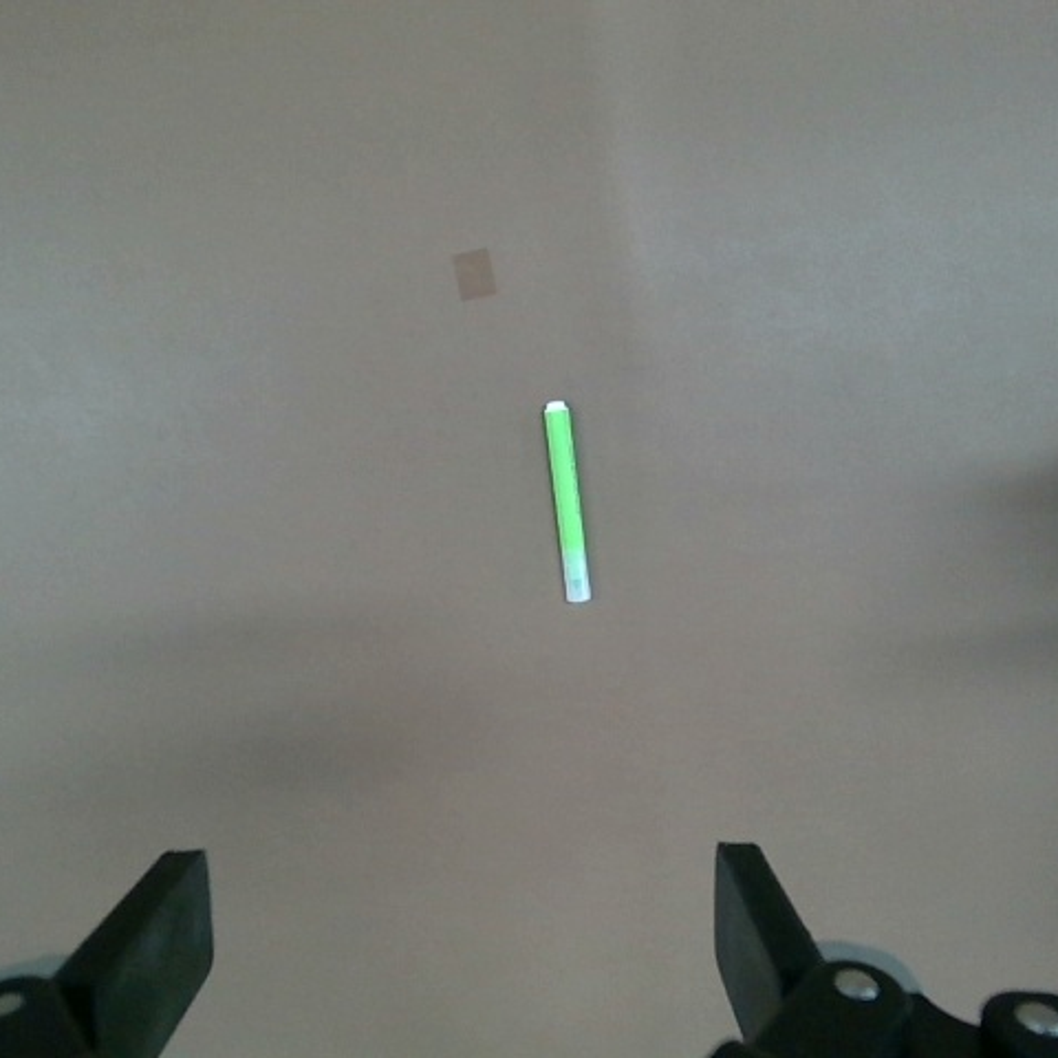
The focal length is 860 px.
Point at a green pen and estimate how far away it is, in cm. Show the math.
Location: (565, 501)
Endpoints: (555, 401), (579, 603)
Span in pixels = √((579 - 555)² + (603 - 401)²) = 203 px
Actual span ≈ 13.4 cm
Depth = focal length × actual span / span in pixels = 860 × 13.4 / 203 = 56.8 cm
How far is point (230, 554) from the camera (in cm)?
57.8
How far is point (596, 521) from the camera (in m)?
0.570
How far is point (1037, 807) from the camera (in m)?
0.585
